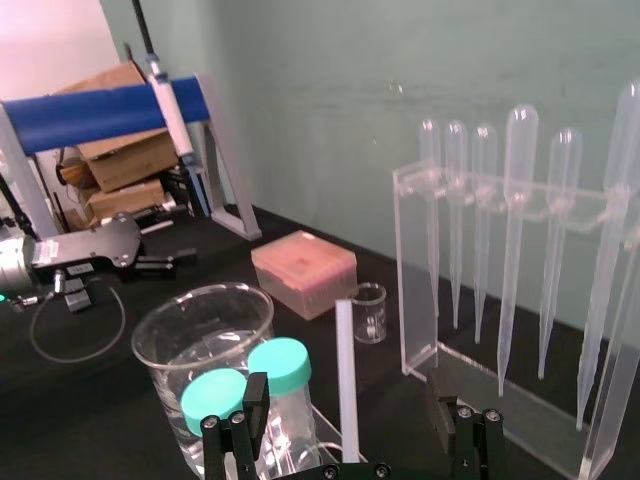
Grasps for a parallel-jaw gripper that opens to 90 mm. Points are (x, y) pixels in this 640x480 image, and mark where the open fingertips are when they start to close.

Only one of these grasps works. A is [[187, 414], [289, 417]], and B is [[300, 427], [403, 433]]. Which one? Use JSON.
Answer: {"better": "B", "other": "misses"}

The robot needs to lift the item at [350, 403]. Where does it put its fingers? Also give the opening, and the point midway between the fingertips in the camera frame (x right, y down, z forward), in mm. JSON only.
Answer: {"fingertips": [[320, 439], [382, 420]], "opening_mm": 29, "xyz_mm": [12, 81, 172]}

